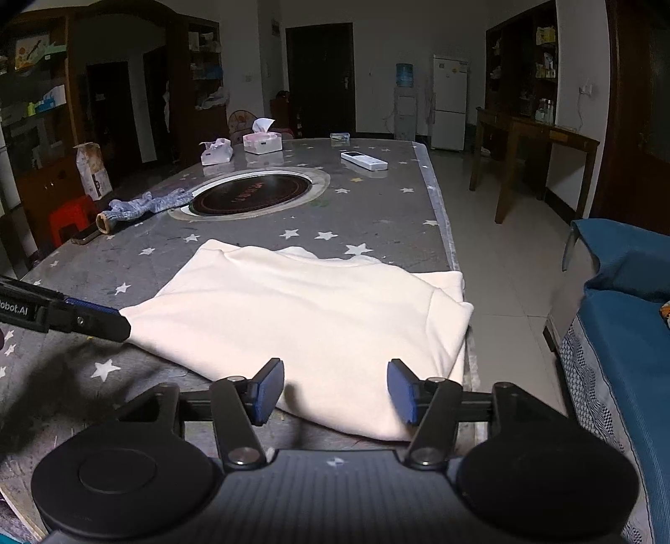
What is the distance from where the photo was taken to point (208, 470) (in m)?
0.048

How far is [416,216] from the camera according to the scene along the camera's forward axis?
426mm

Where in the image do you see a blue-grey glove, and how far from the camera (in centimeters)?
(147, 203), 52.4 centimeters

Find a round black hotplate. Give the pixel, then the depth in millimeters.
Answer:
(251,195), 551 millimeters

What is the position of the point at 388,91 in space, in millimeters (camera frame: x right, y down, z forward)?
(824, -3041, 4038)

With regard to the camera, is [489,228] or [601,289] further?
[489,228]

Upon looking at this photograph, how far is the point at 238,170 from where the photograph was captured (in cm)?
71.4

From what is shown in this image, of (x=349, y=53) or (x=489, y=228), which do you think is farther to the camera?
(x=349, y=53)

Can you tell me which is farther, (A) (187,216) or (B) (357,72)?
(B) (357,72)

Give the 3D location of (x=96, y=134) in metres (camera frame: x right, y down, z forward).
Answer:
(-3.446, -2.255, 3.085)

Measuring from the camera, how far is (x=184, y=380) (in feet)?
0.676

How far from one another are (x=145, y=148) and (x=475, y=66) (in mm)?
5320

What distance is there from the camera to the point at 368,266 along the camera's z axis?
0.898 feet

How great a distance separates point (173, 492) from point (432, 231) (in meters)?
0.398

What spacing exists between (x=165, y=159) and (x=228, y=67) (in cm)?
173.4

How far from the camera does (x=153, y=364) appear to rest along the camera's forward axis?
0.218 m

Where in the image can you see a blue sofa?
(628, 327)

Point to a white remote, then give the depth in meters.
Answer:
[363, 160], 0.651 meters

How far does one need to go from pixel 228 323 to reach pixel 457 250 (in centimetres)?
169.8

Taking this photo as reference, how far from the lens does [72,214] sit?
56.49 inches

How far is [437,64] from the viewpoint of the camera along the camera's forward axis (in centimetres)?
330.4
